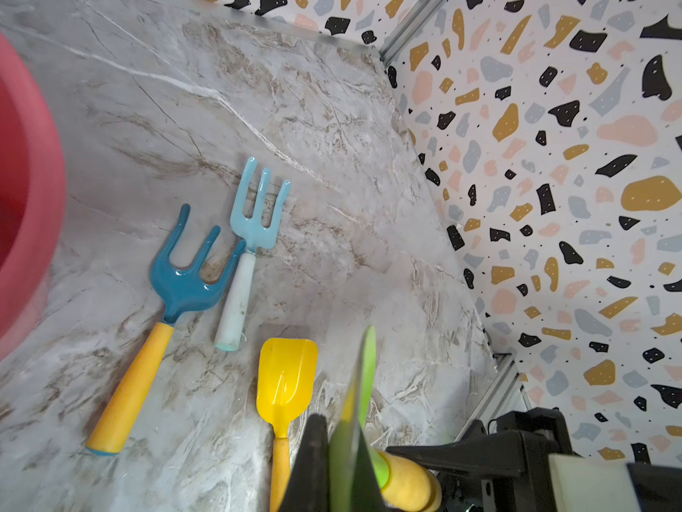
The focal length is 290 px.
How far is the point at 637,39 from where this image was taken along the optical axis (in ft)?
1.461

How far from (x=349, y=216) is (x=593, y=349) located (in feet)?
1.785

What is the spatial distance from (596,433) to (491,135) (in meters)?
0.623

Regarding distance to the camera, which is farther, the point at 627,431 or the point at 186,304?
the point at 627,431

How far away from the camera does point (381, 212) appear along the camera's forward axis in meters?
0.523

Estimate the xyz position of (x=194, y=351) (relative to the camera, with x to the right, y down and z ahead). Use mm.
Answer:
(-150, 92, 287)

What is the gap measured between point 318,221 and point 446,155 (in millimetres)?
405

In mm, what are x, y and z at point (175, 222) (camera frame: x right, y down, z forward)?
(-179, -34, 308)

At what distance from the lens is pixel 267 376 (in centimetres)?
31.1

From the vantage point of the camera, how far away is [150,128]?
0.316 meters

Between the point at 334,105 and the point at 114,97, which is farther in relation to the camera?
the point at 334,105

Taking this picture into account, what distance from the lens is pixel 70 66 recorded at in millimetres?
286

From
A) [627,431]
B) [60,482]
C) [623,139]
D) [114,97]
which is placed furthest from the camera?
[627,431]

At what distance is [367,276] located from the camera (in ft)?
1.520

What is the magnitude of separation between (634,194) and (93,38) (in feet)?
2.526

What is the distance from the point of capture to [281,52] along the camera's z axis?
0.466m

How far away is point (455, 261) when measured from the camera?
63.5cm

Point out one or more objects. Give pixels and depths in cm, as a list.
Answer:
- floor (286, 110): 44.3 cm
- dark-blue rake (187, 275): 29.6 cm
